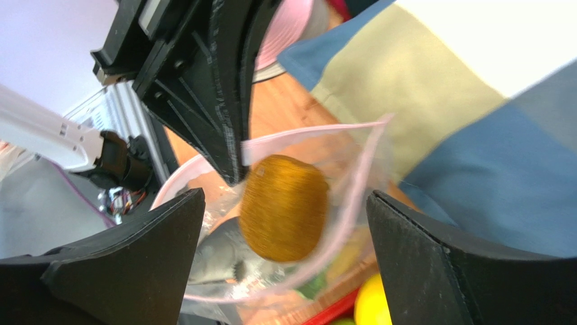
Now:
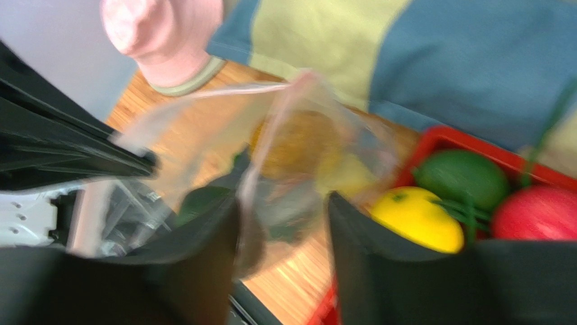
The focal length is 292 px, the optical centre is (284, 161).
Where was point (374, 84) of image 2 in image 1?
[416, 170]
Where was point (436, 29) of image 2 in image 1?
[494, 157]
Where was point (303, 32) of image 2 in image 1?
[374, 93]
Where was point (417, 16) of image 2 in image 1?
[482, 136]
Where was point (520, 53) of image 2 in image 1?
[557, 216]
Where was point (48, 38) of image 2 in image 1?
out of view
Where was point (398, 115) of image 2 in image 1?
[424, 202]
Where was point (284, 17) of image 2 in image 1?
[362, 71]
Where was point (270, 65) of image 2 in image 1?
[329, 101]
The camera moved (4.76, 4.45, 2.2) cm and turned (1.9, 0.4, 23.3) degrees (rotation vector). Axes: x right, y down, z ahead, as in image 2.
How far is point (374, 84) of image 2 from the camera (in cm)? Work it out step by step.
Same point in image 1: (416, 170)
Lens distortion: small
Corrected for the turn = (416, 170) rotated by (-1.9, -0.4, -23.3) degrees = (408, 127)
Shift in y = 127 - 84 = 43 px
Pixels from centre = 127 - 161 = -34 px
Depth = (focal length * move down - pixels from centre * move ahead) / shift = (292 * 4.45 - (-34) * 2.2) / 43 = (1299.4 - (-74.8)) / 43 = 1374.2 / 43 = 32.0 cm
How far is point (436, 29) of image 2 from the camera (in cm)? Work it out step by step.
Same point in image 1: (494, 157)
Lens distortion: small
Corrected for the turn = (494, 157) rotated by (-1.9, -0.4, -23.3) degrees = (473, 85)
Shift in y = 85 - 29 = 56 px
Pixels from centre = 85 - 161 = -76 px
Depth = (focal length * move down - pixels from centre * move ahead) / shift = (292 * 4.45 - (-76) * 2.2) / 56 = (1299.4 - (-167.2)) / 56 = 1466.6 / 56 = 26.2 cm
